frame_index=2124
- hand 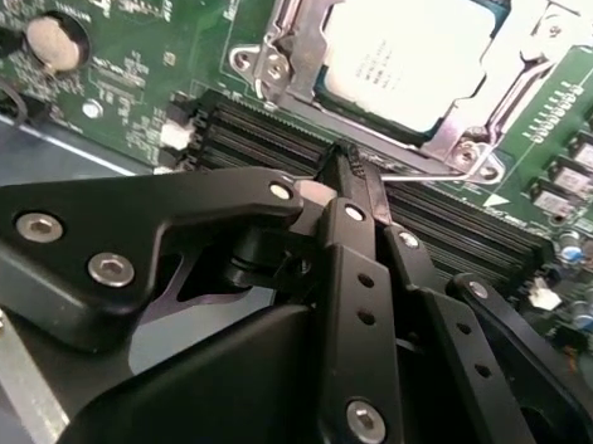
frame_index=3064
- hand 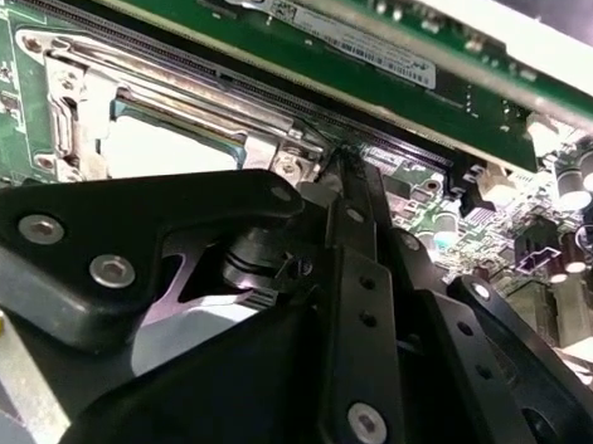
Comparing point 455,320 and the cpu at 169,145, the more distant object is the cpu at 169,145.
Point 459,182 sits 13.8 centimetres from the camera.
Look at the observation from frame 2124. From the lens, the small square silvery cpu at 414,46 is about 14.6 centimetres away.
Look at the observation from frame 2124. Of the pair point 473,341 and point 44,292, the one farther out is point 473,341.
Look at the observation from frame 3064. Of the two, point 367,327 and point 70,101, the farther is point 70,101.
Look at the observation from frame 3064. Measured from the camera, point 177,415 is 6.3 centimetres away.
